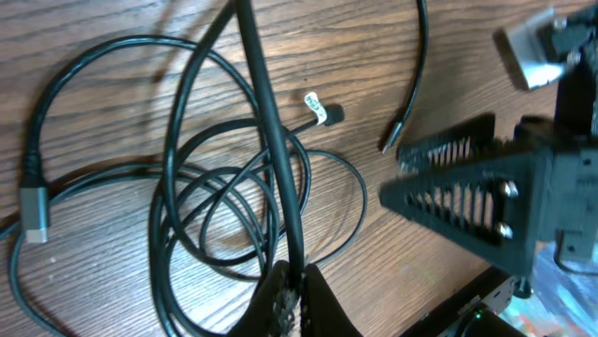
How far is it from the point at (78, 177) over to the point at (145, 113) in centimetres? A rough figure will do.

5 cm

farther from camera: the point at (78, 177) or the point at (192, 279)?

the point at (192, 279)

Depth of the point at (80, 303) minus depth of the point at (36, 131) in centimetres? A rough figure will do.

4 cm

distance camera the point at (154, 260)
Measure in centimetres. A rough figure will do.

18 cm

Depth estimate for the point at (145, 113), please. Measure in centimetres. A rough figure will do.

16 cm

Based on this photo, what's the distance between the point at (192, 279) and the point at (80, 303) in centimetres? A rough figure will do.

6 cm

Say the depth of the point at (230, 107). Measure in centimetres. A rough figure will do.

18 cm

